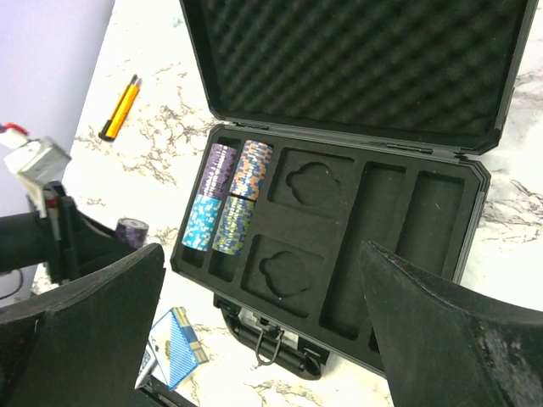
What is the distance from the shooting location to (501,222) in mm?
315

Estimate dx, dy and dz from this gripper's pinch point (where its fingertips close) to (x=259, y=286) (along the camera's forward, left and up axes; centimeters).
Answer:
(23.8, 1.2, -7.4)

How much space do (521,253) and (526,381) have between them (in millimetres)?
310

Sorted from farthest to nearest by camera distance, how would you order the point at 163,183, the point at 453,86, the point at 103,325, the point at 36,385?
the point at 163,183, the point at 453,86, the point at 103,325, the point at 36,385

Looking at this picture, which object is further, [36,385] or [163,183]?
[163,183]

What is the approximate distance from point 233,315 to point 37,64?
2.271 feet

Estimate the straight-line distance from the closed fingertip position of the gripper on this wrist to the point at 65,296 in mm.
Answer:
79

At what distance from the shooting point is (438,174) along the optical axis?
304 mm

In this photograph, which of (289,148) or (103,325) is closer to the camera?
(103,325)

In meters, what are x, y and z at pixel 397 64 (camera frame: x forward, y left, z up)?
(0.302, -0.113, 0.130)

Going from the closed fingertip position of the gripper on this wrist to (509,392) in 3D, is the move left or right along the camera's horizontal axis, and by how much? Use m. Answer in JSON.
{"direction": "right", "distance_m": 0.047}

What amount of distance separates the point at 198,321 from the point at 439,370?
441 mm

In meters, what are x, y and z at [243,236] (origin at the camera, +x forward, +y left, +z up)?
(0.392, 0.036, -0.036)

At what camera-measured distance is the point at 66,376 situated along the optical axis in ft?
0.260

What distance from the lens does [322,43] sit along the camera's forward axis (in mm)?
331

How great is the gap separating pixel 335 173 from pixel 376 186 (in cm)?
4.6

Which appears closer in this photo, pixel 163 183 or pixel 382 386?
pixel 382 386

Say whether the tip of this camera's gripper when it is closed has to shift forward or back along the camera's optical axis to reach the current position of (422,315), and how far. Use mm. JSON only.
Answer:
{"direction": "back", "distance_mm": 64}

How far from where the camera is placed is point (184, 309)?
1.605 feet

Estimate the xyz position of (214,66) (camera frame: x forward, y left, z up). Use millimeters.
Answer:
(420, 76, 177)

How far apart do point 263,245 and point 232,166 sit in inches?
4.30

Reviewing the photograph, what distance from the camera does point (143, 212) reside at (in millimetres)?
573

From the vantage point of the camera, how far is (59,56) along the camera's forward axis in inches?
28.55

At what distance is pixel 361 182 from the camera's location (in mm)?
339

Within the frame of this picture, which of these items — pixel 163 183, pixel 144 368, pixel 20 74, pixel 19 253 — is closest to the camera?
pixel 19 253

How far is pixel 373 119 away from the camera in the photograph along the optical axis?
340mm

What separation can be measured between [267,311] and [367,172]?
18.3 centimetres
